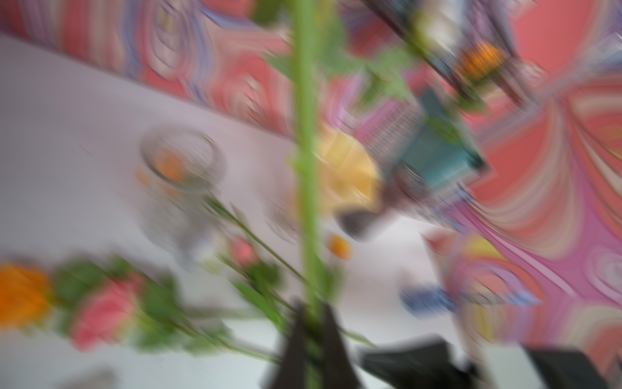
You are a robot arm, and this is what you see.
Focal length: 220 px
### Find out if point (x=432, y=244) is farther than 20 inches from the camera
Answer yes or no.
yes

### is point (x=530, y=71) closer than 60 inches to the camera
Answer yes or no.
yes

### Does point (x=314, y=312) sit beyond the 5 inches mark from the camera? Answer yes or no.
no

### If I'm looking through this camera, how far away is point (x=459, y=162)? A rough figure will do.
18 inches

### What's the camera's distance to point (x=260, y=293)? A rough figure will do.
15 inches

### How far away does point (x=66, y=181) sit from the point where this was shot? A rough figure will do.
13 inches

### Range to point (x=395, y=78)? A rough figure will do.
13 inches

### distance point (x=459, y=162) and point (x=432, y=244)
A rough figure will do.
18 inches

